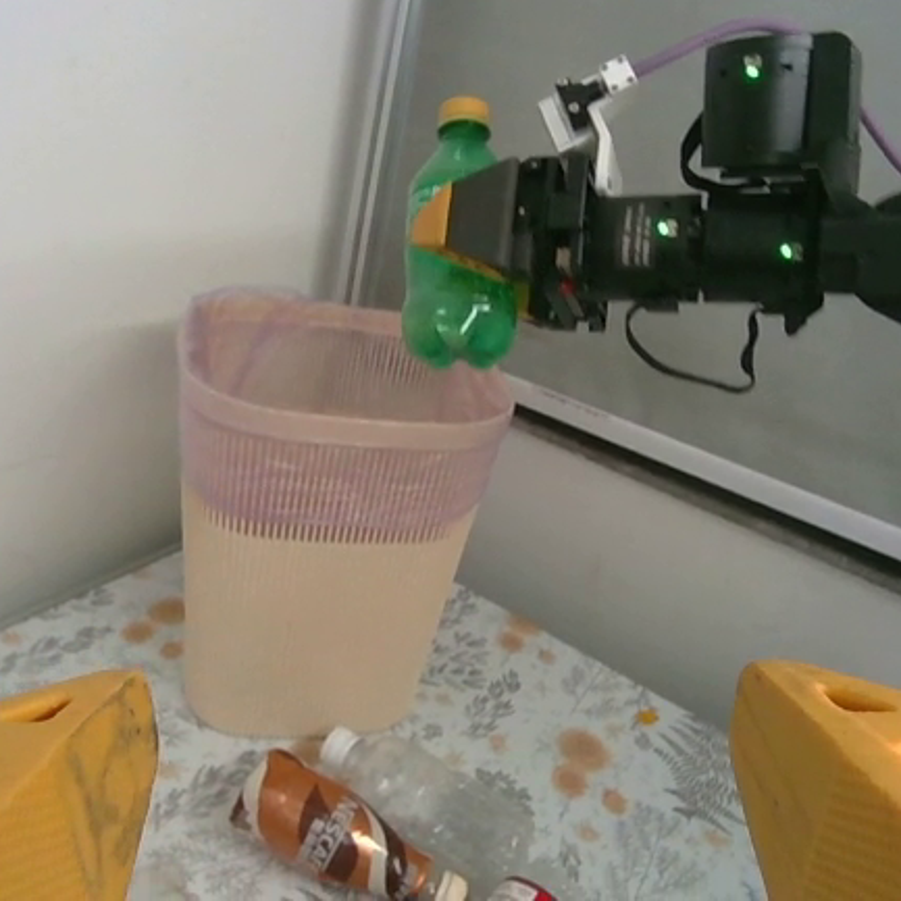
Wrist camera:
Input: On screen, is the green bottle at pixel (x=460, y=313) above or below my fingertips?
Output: Above
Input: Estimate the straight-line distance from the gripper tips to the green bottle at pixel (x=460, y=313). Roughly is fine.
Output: 362 millimetres
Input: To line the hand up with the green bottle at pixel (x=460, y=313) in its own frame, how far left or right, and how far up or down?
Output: Right: 13 millimetres / down: 76 millimetres
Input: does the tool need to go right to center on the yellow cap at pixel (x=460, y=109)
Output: Yes
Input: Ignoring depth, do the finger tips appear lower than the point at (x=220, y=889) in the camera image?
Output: No
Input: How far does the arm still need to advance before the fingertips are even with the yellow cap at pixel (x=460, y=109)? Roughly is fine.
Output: 445 millimetres
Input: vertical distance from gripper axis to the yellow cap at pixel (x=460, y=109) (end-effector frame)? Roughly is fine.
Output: Up: 21 millimetres
